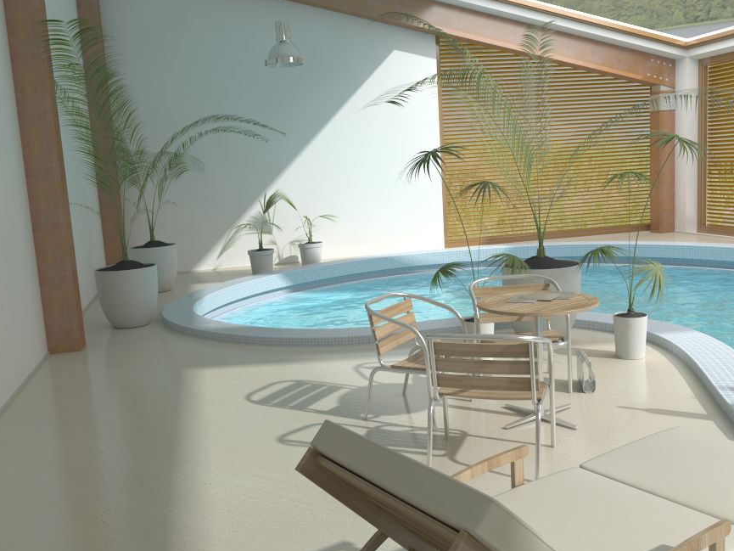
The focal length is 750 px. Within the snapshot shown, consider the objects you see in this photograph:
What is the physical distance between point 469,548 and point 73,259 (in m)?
6.33

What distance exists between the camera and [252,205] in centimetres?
1250

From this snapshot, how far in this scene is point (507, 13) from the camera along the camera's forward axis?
12.4 metres

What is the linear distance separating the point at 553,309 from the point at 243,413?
2.13 metres

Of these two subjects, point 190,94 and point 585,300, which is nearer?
point 585,300

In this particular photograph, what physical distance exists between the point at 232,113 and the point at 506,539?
1138cm

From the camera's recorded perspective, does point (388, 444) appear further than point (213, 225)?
No

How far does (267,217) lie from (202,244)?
3.83ft

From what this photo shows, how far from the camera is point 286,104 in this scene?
1241 cm

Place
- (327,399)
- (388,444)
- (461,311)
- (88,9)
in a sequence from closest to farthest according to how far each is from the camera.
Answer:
(388,444)
(327,399)
(461,311)
(88,9)

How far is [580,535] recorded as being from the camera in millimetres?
2259

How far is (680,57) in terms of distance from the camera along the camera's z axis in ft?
43.6

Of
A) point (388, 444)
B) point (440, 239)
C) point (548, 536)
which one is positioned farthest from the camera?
point (440, 239)

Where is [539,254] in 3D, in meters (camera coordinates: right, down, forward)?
(1.46, -0.18, 6.42)

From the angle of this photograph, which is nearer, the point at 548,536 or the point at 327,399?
the point at 548,536

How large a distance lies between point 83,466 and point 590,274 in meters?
8.76

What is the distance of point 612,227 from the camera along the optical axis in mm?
14242

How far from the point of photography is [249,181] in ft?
40.8

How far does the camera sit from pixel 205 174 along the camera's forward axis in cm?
1227

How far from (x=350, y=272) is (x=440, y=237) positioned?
215 cm

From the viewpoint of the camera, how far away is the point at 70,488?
3.89 metres

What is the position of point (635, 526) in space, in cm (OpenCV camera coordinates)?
(81, 76, 229)

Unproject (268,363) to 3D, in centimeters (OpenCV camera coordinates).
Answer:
(-82, 73, 621)
